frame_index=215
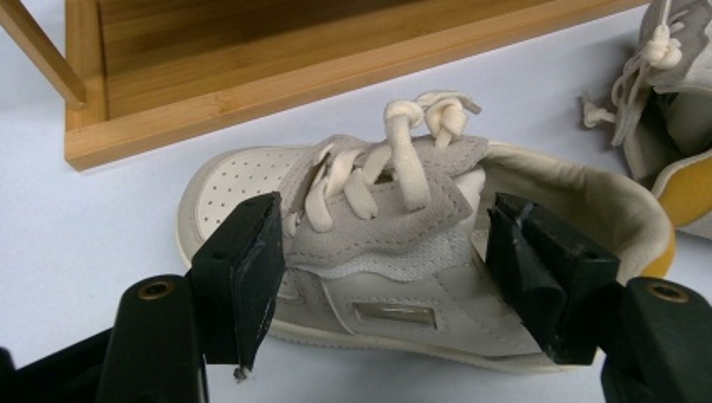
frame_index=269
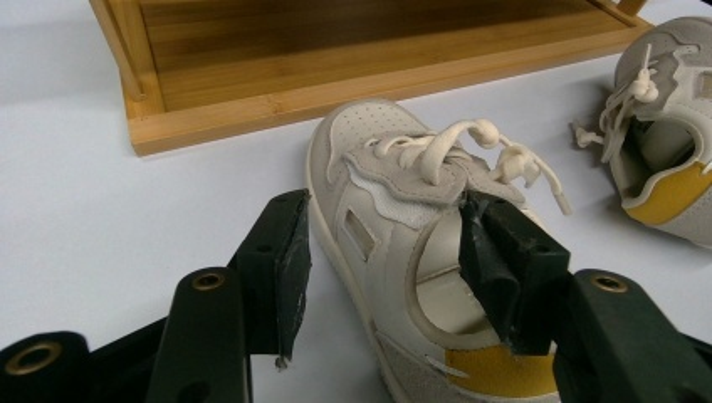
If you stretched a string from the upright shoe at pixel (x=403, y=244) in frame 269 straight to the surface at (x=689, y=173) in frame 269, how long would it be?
6.5 inches.

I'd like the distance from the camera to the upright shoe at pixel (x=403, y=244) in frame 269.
3.8 inches.

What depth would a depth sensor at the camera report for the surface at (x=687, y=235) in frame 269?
7.4 inches.

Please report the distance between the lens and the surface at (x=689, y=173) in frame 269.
6.7 inches.

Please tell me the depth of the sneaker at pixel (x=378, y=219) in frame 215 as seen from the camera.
3.7 inches.

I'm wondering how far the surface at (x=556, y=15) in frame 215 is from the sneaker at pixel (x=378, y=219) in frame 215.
9.5 inches.

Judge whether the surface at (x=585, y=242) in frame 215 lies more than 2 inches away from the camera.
Yes.

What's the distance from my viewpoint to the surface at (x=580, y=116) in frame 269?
10.5 inches.

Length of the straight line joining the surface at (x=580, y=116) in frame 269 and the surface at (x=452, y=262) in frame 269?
8.2 inches.

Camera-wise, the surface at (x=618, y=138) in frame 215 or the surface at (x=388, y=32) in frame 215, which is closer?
The surface at (x=618, y=138) in frame 215.

